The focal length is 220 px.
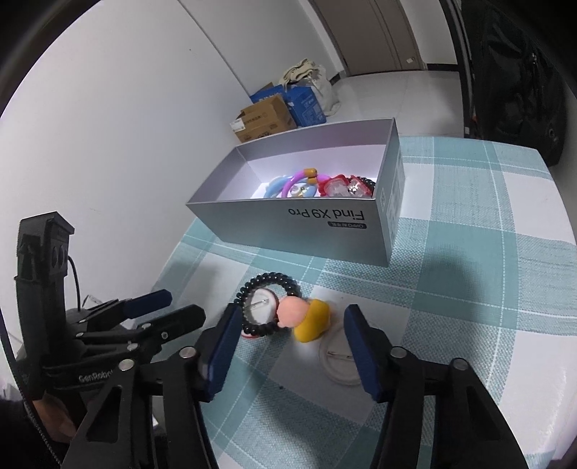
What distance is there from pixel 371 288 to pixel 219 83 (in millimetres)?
1278

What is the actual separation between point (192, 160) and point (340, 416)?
1.100m

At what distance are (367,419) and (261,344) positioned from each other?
0.293 ft

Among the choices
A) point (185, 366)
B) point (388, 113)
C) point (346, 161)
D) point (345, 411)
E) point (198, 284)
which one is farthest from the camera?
point (388, 113)

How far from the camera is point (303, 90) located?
1.043 metres

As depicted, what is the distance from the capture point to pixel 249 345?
15.2 centimetres

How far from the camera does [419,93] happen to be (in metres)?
1.068

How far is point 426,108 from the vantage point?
3.065 feet

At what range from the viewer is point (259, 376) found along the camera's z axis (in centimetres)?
13.4

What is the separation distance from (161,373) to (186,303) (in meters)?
0.160

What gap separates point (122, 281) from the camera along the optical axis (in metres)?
0.749

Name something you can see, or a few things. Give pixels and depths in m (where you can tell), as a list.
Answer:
- grey open box (309, 224): 0.138 m
- black bead bracelet (268, 307)

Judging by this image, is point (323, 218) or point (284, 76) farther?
point (284, 76)

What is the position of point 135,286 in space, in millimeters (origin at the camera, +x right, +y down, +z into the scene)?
(-714, 160, 804)

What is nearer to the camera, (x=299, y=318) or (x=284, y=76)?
(x=299, y=318)

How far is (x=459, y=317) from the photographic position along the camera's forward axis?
0.325 ft

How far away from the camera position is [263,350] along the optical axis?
0.475ft

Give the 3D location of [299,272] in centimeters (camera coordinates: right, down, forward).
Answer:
(0.4, 1.7, 17.2)
